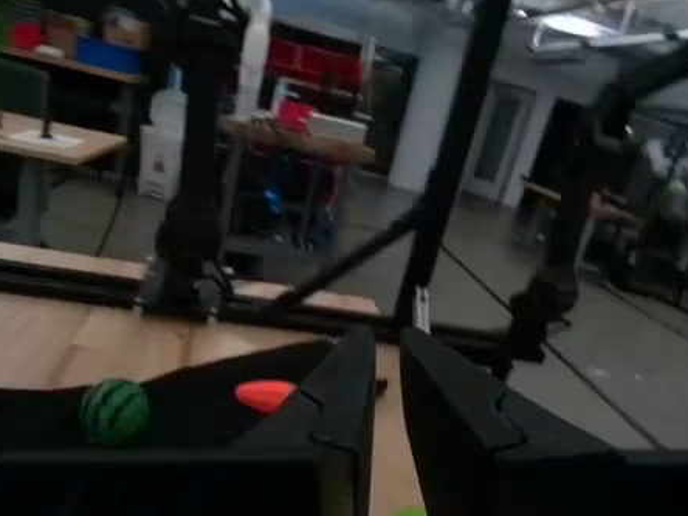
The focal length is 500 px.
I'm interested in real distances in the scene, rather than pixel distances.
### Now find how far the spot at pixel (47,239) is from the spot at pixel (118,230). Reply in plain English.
53 cm or so.

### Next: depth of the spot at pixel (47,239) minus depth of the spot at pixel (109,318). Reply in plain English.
The gap is 241 cm.

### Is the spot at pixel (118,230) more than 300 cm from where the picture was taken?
Yes

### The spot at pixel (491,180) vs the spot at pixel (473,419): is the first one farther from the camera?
Yes

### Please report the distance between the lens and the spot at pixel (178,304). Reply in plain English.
Looks like 75 cm.

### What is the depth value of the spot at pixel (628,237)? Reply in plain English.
The depth is 508 cm.

